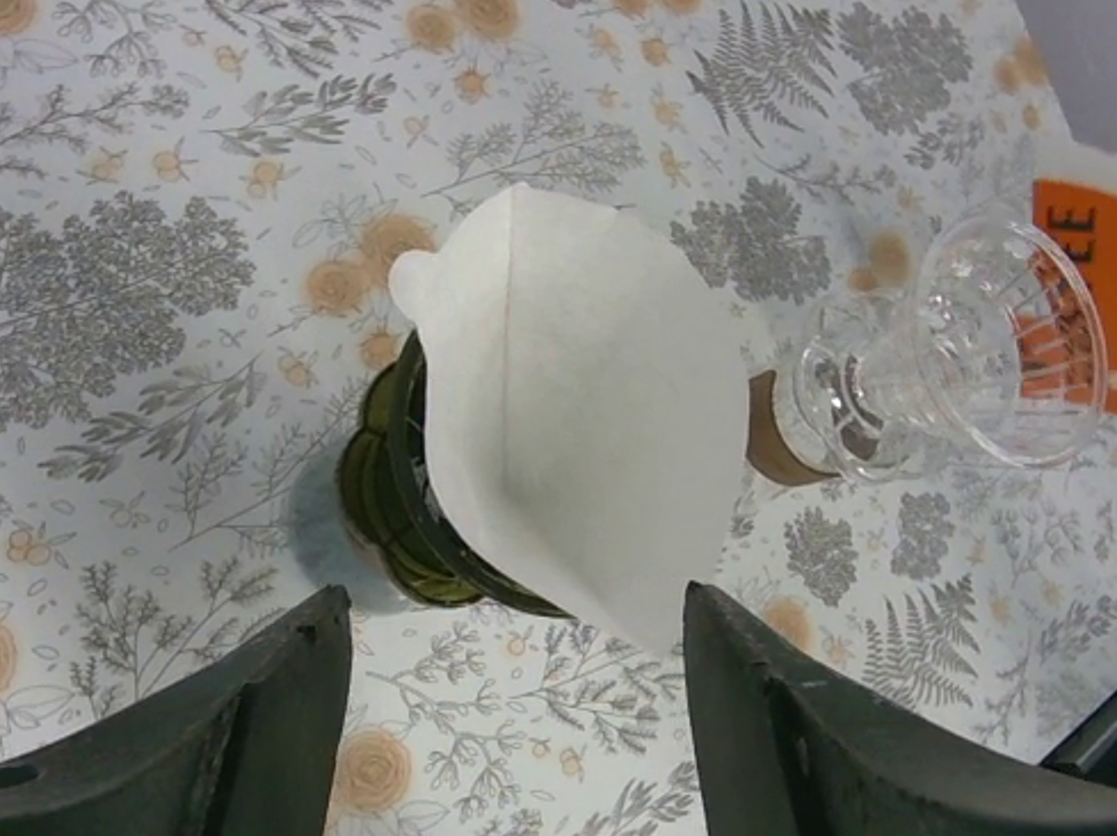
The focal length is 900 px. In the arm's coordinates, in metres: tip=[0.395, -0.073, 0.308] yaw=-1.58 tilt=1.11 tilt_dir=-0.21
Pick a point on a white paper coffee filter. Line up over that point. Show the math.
White paper coffee filter: pixel (585, 373)
Going straight down, the gripper lands at: (277, 655)
Gap right in the picture: about 0.044 m
Gap up in the picture: about 0.066 m
Picture right, in the arm's axes = (cos(yaw), sin(yaw)) = (cos(-1.58), sin(-1.58)) = (-0.009, -1.000)
Picture up, in the arm's axes = (-sin(yaw), cos(yaw)) = (1.000, -0.009)
Move = gap right * picture right + gap up * picture up = 0.044 * (-0.009, -1.000) + 0.066 * (1.000, -0.009) = (0.066, -0.045) m
New position = tip + move = (0.395, -0.073) + (0.066, -0.045) = (0.461, -0.118) m
Length of the move = sqrt(0.066^2 + (-0.045)^2) = 0.080 m
Already lined up (within 0.02 m)? 0.080 >= 0.02, so no
